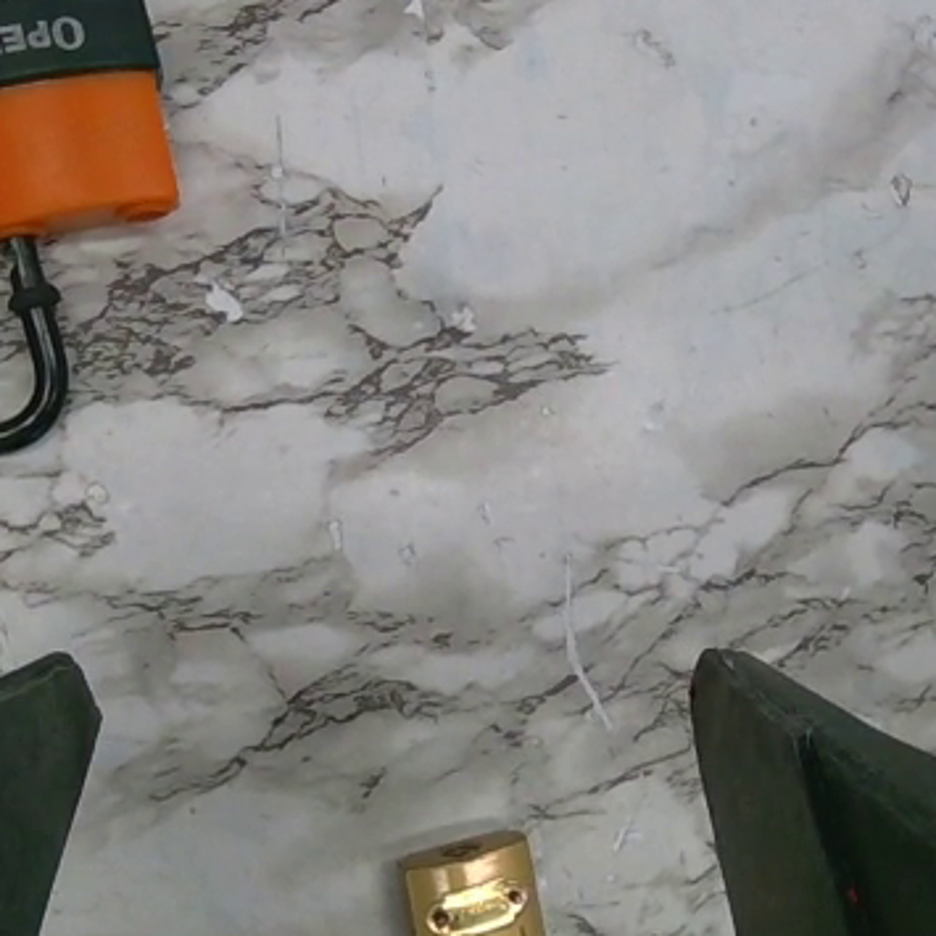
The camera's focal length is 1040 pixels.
How far is the brass padlock at (x=478, y=916) from my fingertips?
(a) 0.18 m
(b) 0.10 m
Answer: b
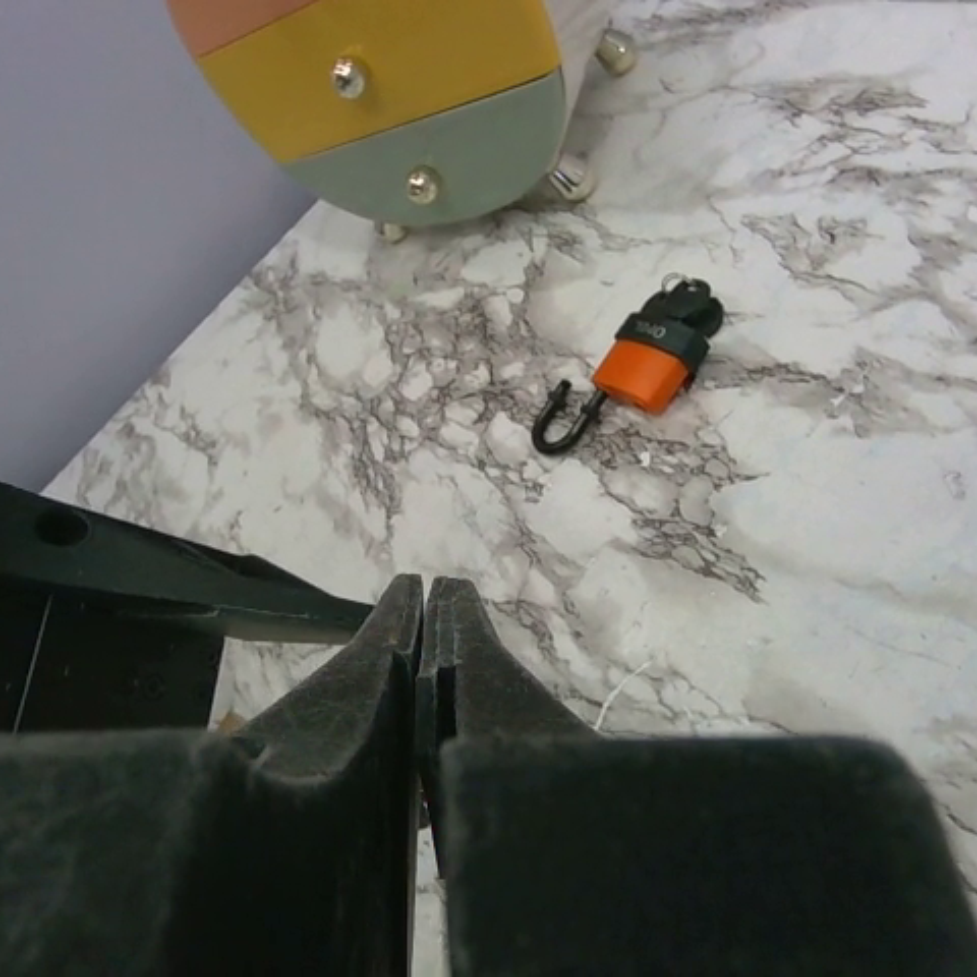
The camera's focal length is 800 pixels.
How far is the orange padlock at (x=650, y=371) from my fingertips?
(a) 0.26 m
(b) 0.56 m
(c) 1.21 m
(d) 0.12 m
Answer: a
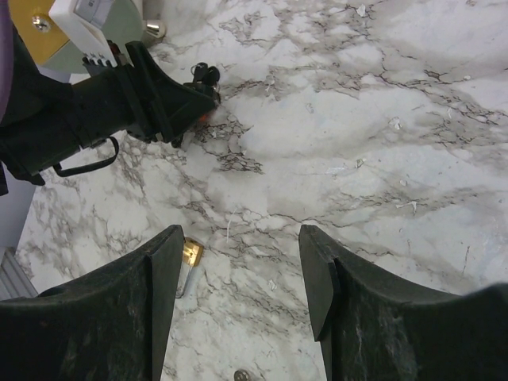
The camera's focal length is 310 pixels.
How far is the keys at (x=205, y=75) from my fingertips?
(a) 0.29 m
(b) 0.08 m
(c) 0.15 m
(d) 0.55 m
Answer: a
